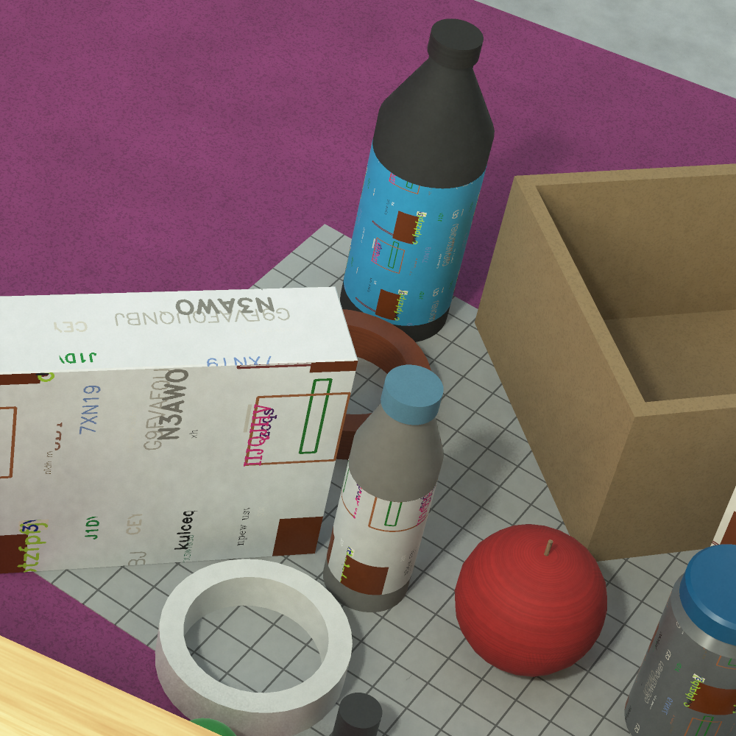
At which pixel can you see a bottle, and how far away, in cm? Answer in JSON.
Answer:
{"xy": [386, 494], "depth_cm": 107.6}

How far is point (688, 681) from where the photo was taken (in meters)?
1.049

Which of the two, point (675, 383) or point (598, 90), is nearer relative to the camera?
point (675, 383)

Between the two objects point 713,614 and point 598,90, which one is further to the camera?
point 598,90

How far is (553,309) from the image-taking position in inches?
47.40

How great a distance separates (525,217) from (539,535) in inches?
8.63

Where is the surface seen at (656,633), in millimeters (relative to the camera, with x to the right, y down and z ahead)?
(147, 135, 1068)

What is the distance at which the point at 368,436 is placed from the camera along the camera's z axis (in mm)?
1071

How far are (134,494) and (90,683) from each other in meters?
0.583

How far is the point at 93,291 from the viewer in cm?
128.9

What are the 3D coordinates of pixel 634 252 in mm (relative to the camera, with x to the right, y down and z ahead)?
(166, -72, 1305)

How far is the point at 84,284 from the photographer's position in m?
1.292

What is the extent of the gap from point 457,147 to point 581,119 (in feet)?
1.056

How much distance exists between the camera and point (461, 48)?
1172 millimetres

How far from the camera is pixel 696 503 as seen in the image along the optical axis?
46.57 inches

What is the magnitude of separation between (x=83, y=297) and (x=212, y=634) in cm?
19.5

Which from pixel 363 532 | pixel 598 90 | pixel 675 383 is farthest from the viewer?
pixel 598 90

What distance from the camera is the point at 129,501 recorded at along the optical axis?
1100mm
